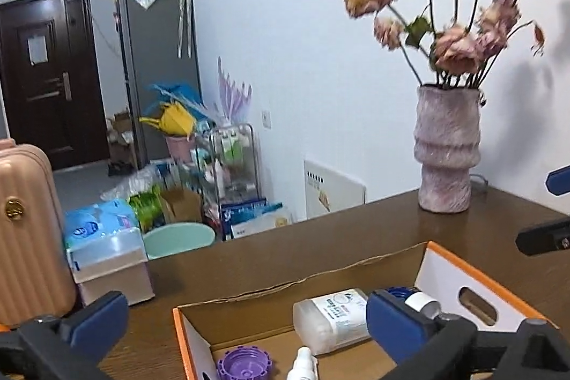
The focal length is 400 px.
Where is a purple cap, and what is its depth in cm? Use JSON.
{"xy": [245, 370], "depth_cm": 37.5}
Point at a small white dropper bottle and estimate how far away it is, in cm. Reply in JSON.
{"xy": [302, 378], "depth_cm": 34.6}
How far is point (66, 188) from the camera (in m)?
3.86
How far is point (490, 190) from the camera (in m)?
0.79
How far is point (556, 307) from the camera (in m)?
0.40
